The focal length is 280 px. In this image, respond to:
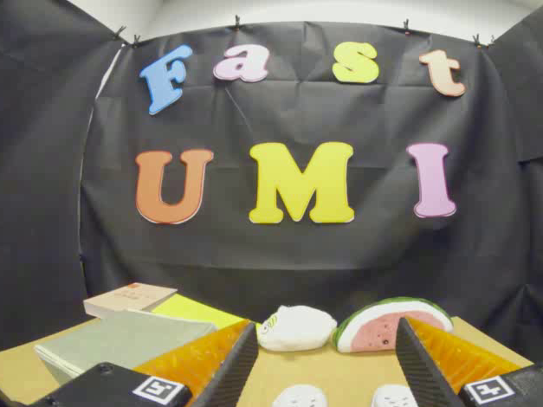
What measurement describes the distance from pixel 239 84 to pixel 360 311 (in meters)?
0.959

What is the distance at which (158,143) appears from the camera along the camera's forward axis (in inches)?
38.51

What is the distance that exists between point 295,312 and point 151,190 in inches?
27.22

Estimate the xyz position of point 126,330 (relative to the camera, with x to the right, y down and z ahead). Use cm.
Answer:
(-30.2, 27.4, 43.8)

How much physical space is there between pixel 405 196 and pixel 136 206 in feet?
3.123

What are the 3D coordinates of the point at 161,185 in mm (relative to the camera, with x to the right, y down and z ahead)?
(-400, -73, 949)

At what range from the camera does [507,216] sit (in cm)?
74.8

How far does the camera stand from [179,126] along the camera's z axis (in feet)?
3.208

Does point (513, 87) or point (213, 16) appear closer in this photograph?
point (513, 87)

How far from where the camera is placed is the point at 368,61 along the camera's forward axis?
92.9 cm

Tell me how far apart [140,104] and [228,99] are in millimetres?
402

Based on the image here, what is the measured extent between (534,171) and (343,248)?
815 mm

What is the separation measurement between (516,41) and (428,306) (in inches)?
50.67

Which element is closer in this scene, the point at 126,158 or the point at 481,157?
the point at 481,157

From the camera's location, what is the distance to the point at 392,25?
0.963 meters

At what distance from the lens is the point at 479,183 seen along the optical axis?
0.809 meters

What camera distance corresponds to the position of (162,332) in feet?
1.429

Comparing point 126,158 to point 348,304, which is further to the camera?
point 126,158

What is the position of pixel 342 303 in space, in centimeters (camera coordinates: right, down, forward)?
(21.9, 37.5, 83.4)

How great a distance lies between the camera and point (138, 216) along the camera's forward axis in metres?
0.942

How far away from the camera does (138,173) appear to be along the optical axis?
3.168 feet
